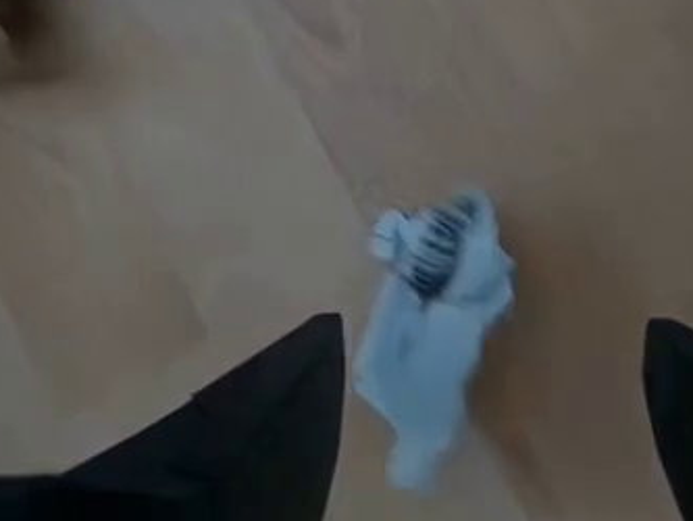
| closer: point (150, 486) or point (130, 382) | Point (150, 486). |
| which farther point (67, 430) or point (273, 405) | Point (67, 430). |
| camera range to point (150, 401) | 0.168 meters. |
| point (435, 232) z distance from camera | 0.136 meters. |
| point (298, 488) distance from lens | 0.081 meters. |
